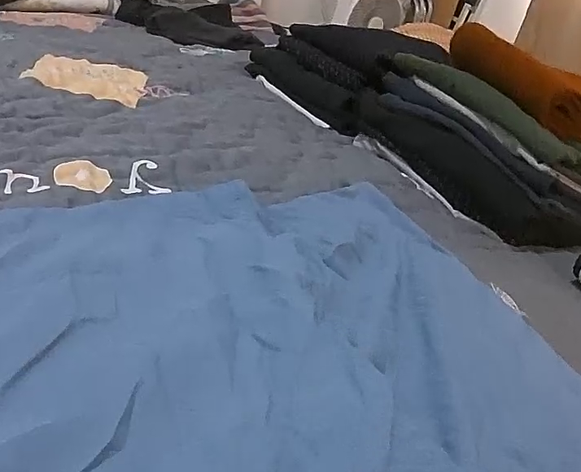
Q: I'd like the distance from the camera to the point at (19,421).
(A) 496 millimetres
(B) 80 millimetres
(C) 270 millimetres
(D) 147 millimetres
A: (C)
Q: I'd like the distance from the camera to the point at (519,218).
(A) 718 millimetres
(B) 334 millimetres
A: (A)
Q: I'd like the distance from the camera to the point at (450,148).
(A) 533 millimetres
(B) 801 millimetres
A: (B)
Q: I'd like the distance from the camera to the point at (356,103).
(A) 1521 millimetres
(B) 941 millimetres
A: (B)
